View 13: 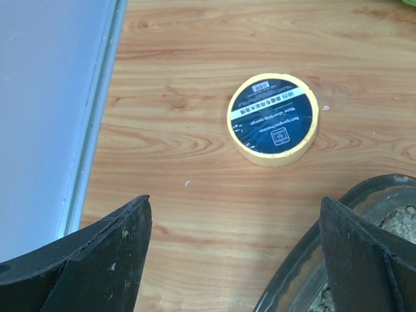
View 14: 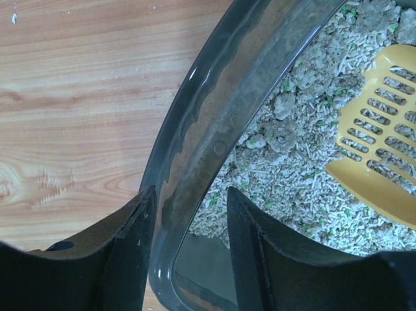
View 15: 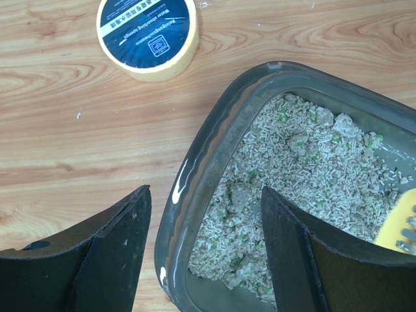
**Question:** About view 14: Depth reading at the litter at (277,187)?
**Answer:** Roughly 24.0 centimetres

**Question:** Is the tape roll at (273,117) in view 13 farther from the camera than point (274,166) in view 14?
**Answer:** Yes

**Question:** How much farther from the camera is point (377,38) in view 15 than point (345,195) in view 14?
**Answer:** 7.6 centimetres

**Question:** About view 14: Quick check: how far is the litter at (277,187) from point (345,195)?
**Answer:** Roughly 5.7 centimetres

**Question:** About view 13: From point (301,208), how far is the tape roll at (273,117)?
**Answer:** Roughly 11.1 centimetres

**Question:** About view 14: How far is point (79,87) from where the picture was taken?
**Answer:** Roughly 23.2 centimetres

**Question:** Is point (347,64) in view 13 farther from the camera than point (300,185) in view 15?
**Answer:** Yes

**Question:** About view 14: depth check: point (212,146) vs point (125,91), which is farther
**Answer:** Point (125,91)

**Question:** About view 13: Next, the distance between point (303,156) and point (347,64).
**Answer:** Roughly 13.7 centimetres

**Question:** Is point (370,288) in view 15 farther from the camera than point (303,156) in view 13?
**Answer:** No

